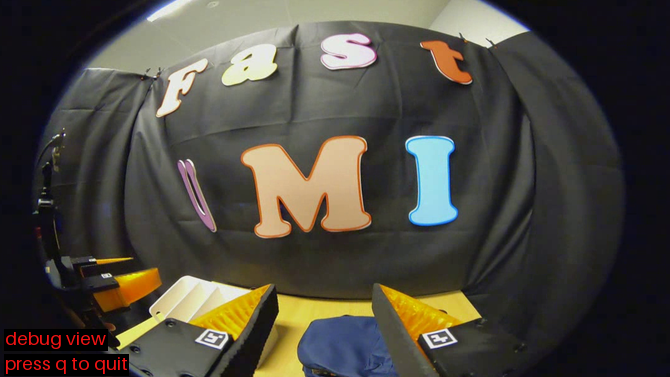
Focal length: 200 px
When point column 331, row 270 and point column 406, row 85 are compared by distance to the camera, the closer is point column 406, row 85.
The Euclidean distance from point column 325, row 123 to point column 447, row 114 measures 38.1 cm.
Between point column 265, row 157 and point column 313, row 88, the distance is 25.9 cm.
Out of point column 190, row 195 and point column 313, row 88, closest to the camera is point column 313, row 88.
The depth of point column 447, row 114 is 50.0 cm.
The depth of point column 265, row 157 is 51.0 cm.
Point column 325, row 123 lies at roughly 50.0 cm from the camera.
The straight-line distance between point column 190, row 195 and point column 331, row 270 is 59.1 cm.
